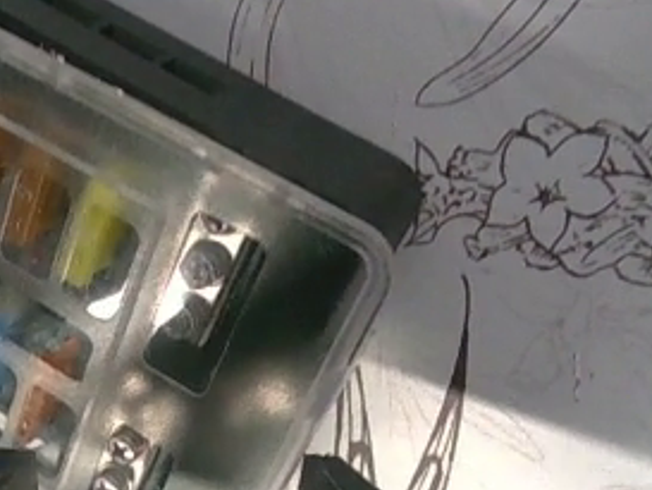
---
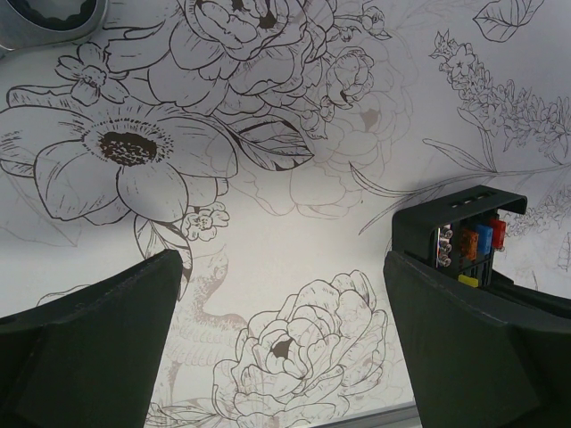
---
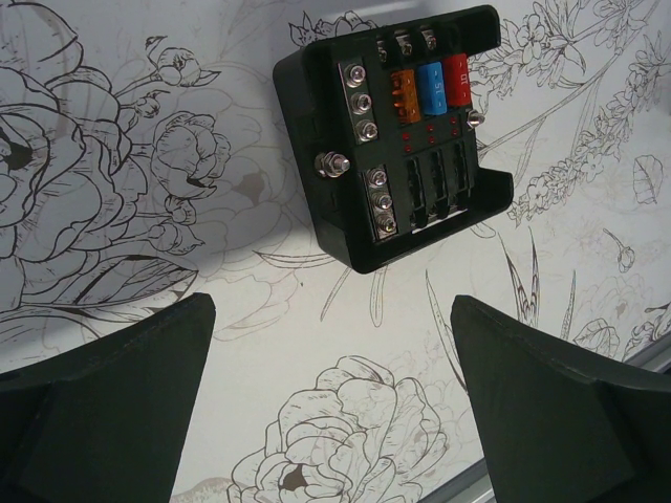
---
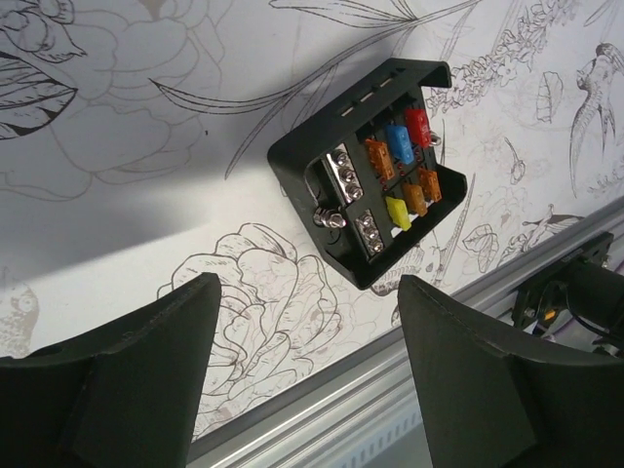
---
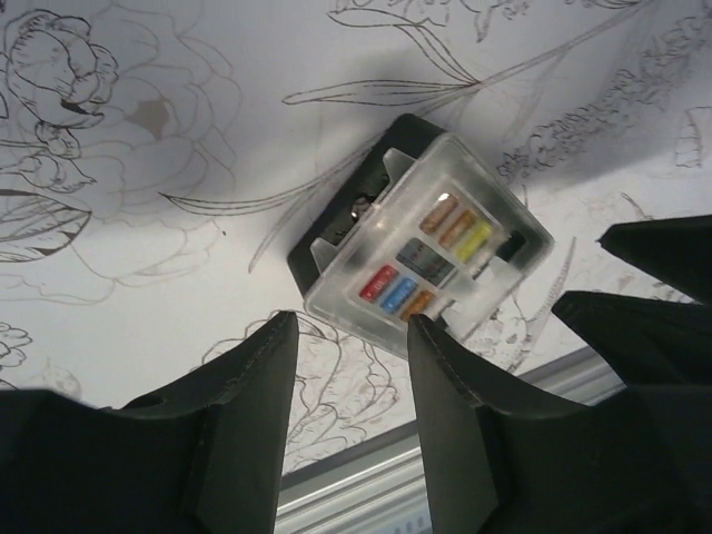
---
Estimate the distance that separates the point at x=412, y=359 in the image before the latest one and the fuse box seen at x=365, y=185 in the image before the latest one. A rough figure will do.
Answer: 3 inches
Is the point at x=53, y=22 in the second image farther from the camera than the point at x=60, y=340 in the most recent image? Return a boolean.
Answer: false
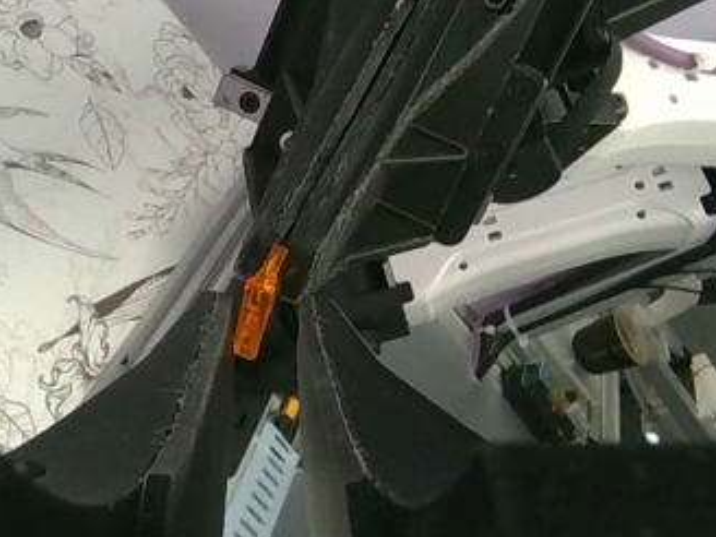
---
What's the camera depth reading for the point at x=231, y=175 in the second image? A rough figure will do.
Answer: 7 inches
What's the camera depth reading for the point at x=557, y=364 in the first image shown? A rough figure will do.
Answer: 6 inches
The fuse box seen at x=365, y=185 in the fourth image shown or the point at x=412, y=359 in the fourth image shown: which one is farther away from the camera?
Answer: the fuse box seen at x=365, y=185 in the fourth image shown
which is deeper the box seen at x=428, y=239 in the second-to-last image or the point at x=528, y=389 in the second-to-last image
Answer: the box seen at x=428, y=239 in the second-to-last image
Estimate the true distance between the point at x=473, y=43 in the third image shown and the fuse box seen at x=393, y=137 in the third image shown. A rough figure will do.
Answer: 2 inches
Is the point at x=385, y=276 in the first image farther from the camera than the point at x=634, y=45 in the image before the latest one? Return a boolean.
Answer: false
